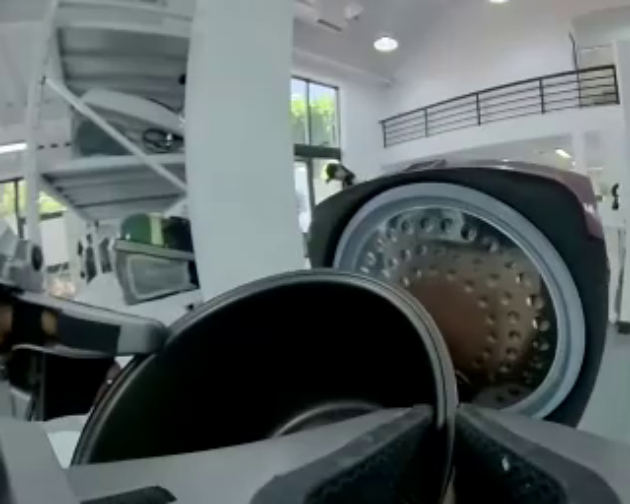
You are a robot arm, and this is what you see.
Using depth, how far is the spot at pixel [404, 424] from the spot at pixel [573, 126]? Answer: 233.3 inches.
what is the distance from camera to the spot at pixel [457, 126] minus the distance to the spot at pixel [473, 302] Answer: 204.7 inches.
Is the distance from the camera to the spot at pixel [573, 126] greater than the distance to the spot at pixel [508, 378]? Write 1 for yes and 0 for no. Answer: 1
